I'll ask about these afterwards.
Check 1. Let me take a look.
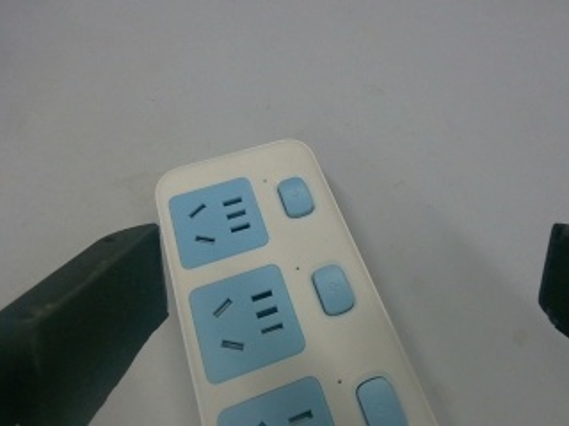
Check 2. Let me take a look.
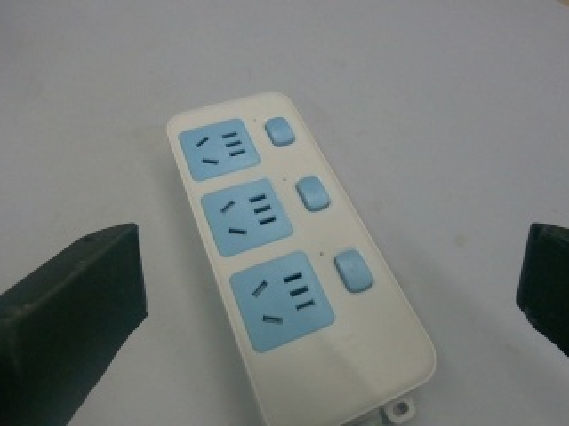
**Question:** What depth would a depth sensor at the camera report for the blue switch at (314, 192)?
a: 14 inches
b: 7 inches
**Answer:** b

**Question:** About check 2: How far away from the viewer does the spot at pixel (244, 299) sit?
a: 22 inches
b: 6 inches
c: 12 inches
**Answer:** b

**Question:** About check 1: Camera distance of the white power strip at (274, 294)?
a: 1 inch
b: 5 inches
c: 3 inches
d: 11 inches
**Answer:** b

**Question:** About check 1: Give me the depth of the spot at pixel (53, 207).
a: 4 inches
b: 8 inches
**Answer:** b

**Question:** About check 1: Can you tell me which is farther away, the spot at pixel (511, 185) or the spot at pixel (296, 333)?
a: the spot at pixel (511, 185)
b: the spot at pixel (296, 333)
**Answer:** a

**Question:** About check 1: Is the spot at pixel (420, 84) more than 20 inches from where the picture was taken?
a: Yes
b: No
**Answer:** b

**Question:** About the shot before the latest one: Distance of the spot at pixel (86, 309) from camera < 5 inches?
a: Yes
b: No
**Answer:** a

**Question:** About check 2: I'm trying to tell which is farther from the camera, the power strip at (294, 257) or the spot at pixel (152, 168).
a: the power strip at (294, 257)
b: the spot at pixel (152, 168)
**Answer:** b

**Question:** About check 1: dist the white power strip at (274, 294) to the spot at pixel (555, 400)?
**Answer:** 5 inches.

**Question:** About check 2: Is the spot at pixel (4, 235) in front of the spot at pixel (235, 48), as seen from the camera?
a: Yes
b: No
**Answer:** a

